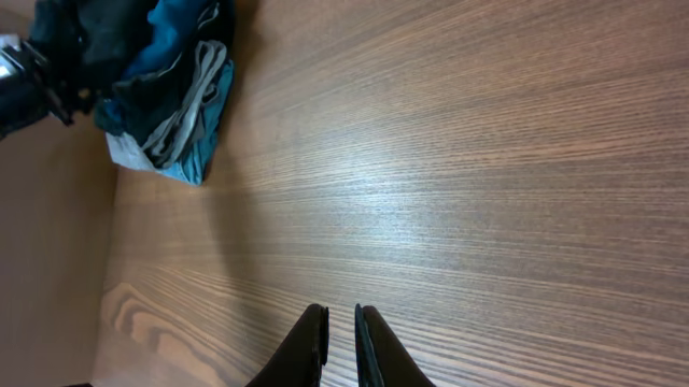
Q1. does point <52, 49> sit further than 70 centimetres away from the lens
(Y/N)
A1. N

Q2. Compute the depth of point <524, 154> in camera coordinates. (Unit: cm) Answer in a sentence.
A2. In camera coordinates, point <524, 154> has a depth of 25.4 centimetres.

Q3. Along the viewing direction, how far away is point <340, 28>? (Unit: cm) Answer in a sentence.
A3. The image puts point <340, 28> at a depth of 40.1 centimetres.

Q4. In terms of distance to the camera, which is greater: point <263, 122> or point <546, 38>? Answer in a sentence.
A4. Out of point <263, 122> and point <546, 38>, the one further from the camera is point <263, 122>.

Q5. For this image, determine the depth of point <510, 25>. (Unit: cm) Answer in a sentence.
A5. The depth of point <510, 25> is 27.4 centimetres.

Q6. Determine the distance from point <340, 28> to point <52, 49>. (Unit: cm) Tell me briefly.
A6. Straight-line distance, point <340, 28> to point <52, 49>: 37.8 centimetres.

